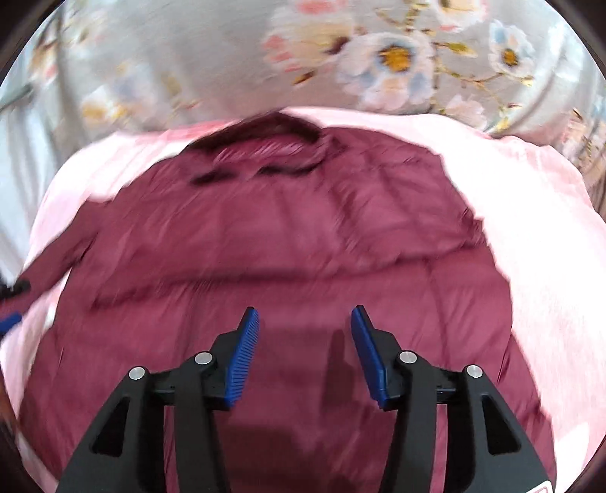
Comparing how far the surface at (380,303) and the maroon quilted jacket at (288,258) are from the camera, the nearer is the surface at (380,303).
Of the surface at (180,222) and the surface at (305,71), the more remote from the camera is the surface at (305,71).
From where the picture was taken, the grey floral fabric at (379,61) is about 32.7 cm away.
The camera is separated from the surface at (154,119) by 42.8 cm.
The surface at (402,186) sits 22.8 cm from the camera.
